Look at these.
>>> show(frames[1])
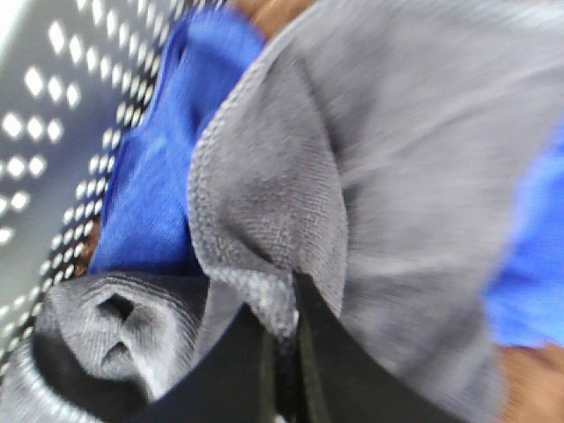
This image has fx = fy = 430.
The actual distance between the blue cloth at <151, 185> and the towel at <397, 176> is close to 10.1 cm.
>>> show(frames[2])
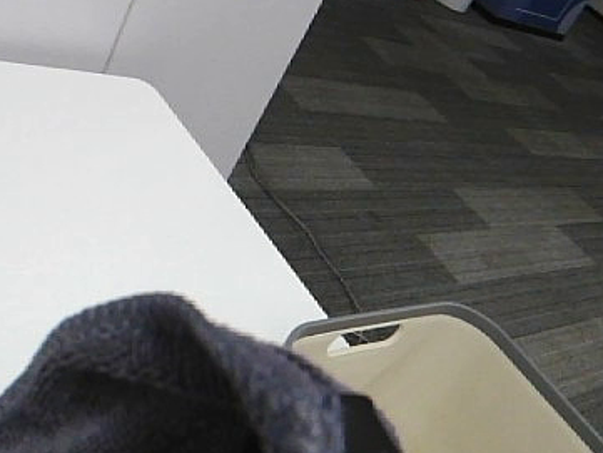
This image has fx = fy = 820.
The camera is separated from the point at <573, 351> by 288.6 cm.
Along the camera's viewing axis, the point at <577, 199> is 408.0 cm out.
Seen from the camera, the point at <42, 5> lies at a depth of 111.5 cm.
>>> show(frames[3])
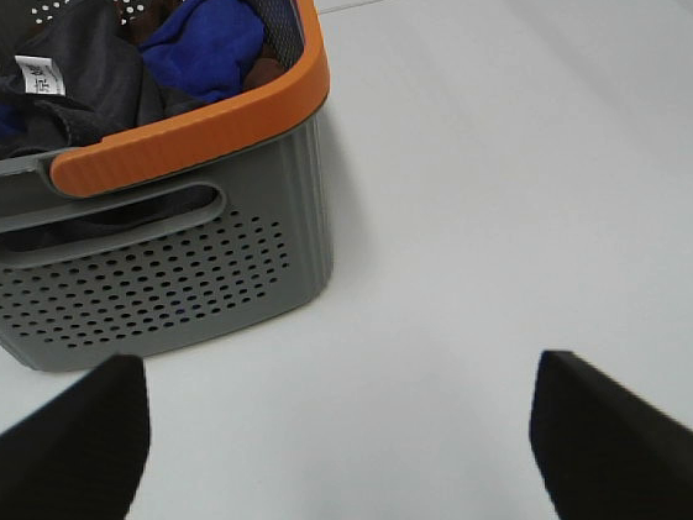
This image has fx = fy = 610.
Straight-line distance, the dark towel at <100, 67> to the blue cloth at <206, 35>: 9.3 cm.
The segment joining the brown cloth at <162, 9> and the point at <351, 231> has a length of 28.6 cm.
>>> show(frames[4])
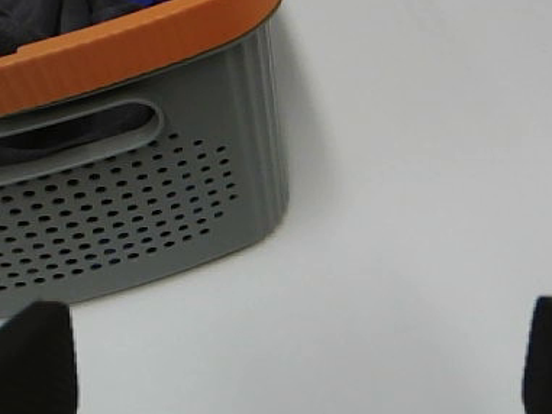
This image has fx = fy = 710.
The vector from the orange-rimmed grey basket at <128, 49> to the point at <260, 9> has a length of 5.9 cm.
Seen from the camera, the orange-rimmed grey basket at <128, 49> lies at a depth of 28.3 cm.
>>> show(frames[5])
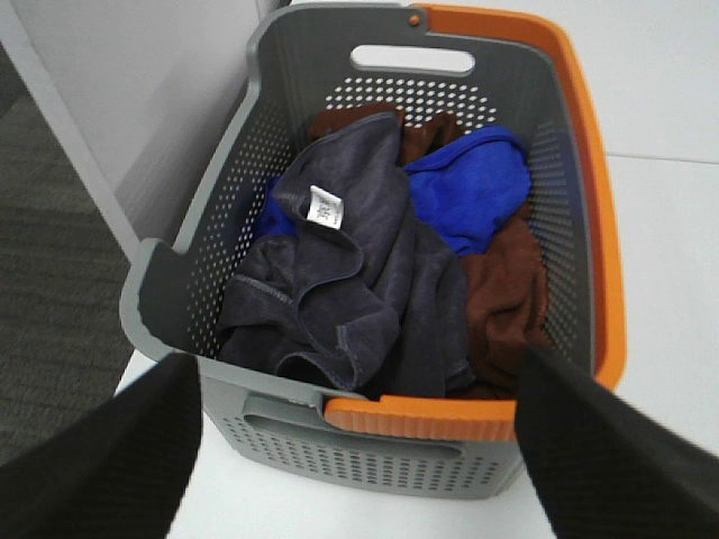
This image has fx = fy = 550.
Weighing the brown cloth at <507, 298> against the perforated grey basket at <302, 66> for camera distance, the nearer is the brown cloth.
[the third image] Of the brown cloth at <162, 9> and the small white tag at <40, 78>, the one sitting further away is the brown cloth.
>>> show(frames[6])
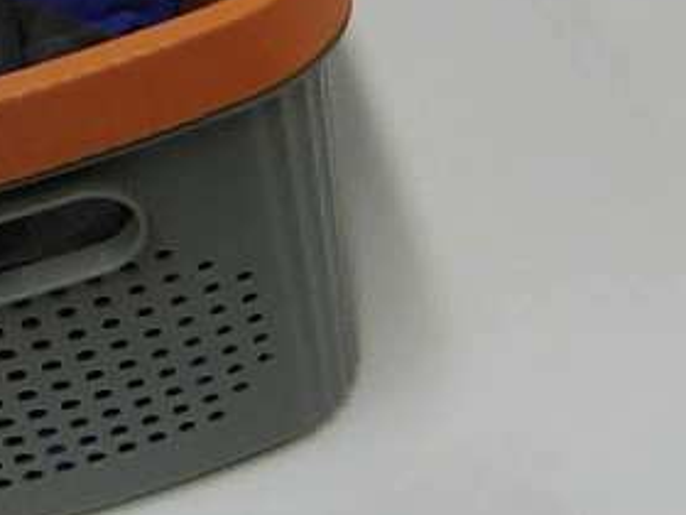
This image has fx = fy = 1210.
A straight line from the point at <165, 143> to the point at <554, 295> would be 21.5 cm long.
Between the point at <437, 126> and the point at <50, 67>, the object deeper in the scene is the point at <437, 126>.
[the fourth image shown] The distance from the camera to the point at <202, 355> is 40.4 cm.
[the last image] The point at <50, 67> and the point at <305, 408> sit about 17.9 cm from each other.
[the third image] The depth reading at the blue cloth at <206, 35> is 52.0 cm.
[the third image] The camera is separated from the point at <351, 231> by 48.6 cm.
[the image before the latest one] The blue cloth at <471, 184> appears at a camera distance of 49.4 cm.
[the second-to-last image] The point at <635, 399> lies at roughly 45.8 cm from the camera.
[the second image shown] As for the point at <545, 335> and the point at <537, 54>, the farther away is the point at <537, 54>.
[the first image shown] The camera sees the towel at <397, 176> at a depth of 18.3 cm.
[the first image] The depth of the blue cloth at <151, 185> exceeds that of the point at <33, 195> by 4.5 cm.
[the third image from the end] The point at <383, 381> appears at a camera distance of 38.3 cm.
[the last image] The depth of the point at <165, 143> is 30.9 cm.
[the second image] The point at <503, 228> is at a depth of 342.4 cm.
